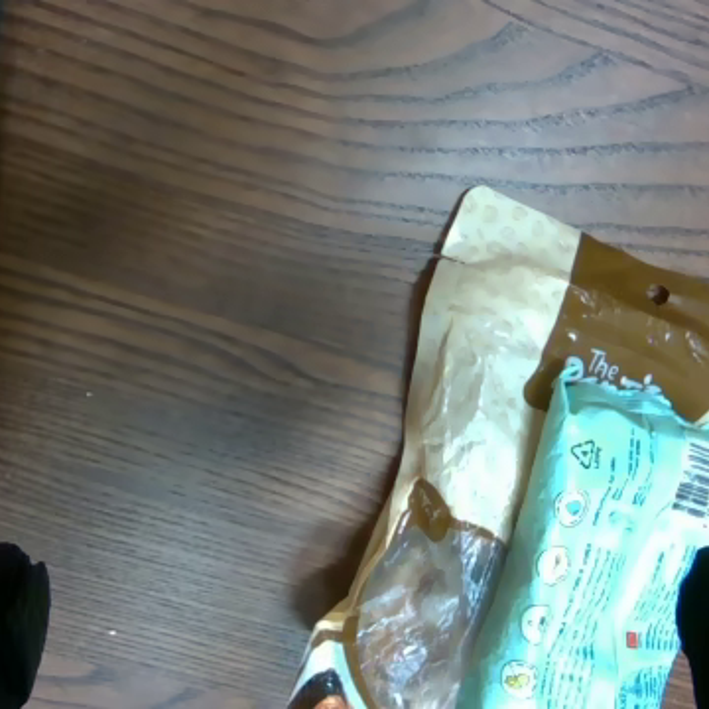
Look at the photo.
How far does the arm still need to advance before the fingertips are even with the teal packet at pixel (x=639, y=471)? -> roughly 0.097 m
Estimate the distance from the fingertips to the brown snack bag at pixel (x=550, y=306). -> roughly 0.147 m
Does the direction the gripper faces take it within 0.05 m of the teal packet at pixel (x=639, y=471)? Write 1 for yes and 0 for no. -> 0
